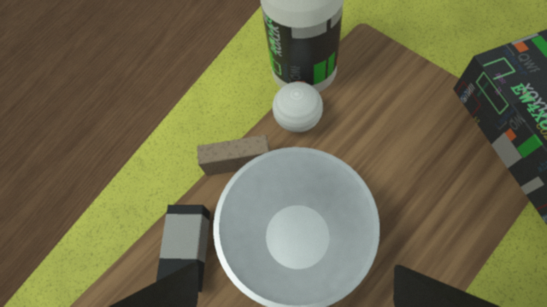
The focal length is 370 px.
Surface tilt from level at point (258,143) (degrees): 0 deg
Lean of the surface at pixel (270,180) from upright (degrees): 29 deg
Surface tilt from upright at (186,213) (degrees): 90 deg
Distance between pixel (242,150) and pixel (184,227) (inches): 3 inches
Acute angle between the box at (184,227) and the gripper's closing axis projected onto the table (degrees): 89 deg
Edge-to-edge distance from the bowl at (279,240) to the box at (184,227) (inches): 1 inch
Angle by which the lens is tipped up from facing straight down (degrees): 24 deg
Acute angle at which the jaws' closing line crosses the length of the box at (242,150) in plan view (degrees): 8 deg
